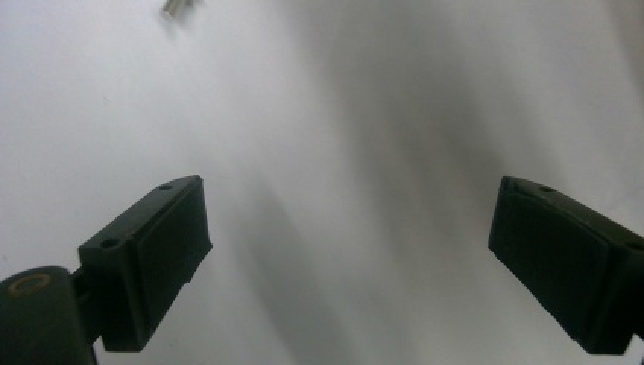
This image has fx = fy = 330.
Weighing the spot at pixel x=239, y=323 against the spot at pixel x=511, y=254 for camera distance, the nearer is the spot at pixel x=511, y=254.
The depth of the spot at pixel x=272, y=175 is 13 centimetres.
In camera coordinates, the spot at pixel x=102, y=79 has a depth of 12 centimetres.
